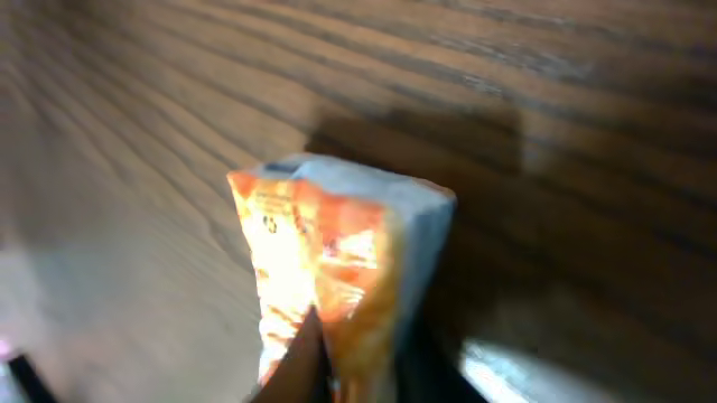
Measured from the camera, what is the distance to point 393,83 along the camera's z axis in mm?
84

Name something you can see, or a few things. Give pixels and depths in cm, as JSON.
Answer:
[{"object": "orange packet", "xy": [326, 281], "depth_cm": 7.2}]

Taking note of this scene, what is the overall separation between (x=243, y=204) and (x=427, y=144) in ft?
0.151

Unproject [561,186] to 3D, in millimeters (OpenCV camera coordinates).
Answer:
(40, -3, 69)

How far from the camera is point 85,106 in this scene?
180 millimetres

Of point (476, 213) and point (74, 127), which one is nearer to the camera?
point (476, 213)

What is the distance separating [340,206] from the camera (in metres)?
0.069

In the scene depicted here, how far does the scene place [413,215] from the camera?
6.7 centimetres

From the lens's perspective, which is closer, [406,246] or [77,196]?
[406,246]

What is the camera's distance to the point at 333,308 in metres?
0.071

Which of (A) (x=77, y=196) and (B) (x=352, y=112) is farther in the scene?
(A) (x=77, y=196)

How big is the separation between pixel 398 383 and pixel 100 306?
0.835ft

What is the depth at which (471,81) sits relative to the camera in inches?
2.91

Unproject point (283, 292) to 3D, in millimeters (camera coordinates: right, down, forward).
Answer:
(-18, 23, 90)

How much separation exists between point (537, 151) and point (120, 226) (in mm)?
203

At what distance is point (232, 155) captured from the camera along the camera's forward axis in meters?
0.124

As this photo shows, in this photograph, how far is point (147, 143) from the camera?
0.154m
